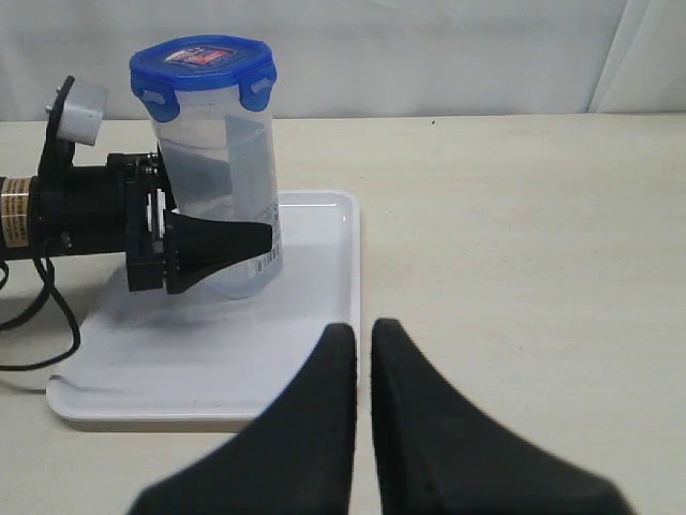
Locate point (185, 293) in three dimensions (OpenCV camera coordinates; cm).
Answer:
(-12.5, 4.6, 42.3)

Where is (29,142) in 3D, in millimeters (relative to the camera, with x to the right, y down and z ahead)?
(-390, -117, 665)

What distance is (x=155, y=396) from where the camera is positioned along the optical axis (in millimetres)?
342

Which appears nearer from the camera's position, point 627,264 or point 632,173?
point 627,264

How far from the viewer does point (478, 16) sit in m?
0.639

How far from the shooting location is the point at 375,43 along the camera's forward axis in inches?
26.07

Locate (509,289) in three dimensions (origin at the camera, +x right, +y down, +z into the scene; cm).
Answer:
(13.3, 4.2, 42.1)

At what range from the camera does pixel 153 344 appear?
37.9cm

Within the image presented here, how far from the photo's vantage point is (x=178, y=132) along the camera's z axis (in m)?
0.334

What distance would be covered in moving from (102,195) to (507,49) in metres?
0.529

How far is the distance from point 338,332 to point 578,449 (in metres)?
0.259

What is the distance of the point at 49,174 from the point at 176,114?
83 millimetres

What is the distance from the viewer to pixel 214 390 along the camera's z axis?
34.6cm

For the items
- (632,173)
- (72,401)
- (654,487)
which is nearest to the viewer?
(654,487)

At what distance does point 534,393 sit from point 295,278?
20.0cm

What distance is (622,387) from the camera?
342mm

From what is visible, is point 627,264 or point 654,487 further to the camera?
point 627,264

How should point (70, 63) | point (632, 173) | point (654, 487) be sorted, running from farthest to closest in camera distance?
1. point (70, 63)
2. point (632, 173)
3. point (654, 487)

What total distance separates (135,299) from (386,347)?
0.361 m

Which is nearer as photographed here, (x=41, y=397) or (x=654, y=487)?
(x=654, y=487)

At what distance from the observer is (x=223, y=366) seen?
362 mm

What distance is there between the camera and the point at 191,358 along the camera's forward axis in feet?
1.207
